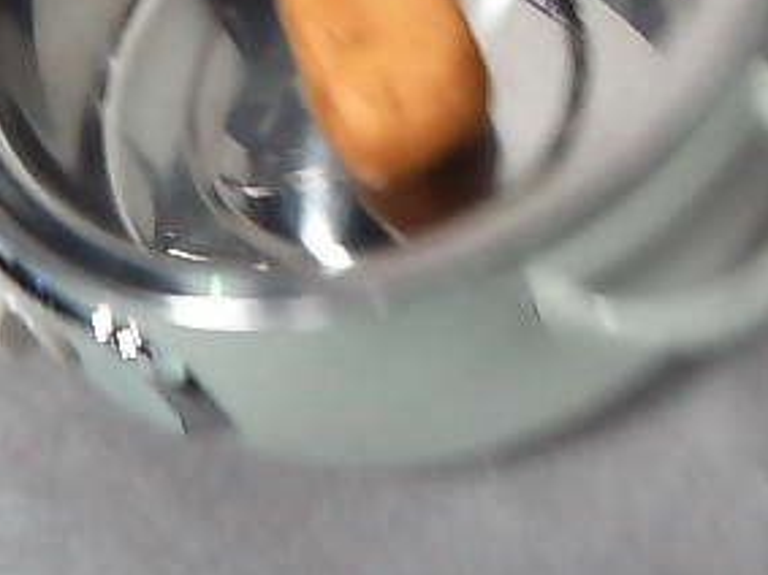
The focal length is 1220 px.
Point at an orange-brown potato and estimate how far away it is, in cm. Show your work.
Location: (392, 69)
Endpoints: (300, 74), (462, 13)
Apparent size = √((462 − 300)² + (74 − 13)²) = 173 px
Physical size ≈ 4.9 cm
Distance = focal length × physical size ÷ apparent size = 1220 × 4.9 ÷ 173 = 34.6 cm
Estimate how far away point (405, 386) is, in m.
0.306
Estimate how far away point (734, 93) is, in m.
0.274
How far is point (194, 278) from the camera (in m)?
0.291
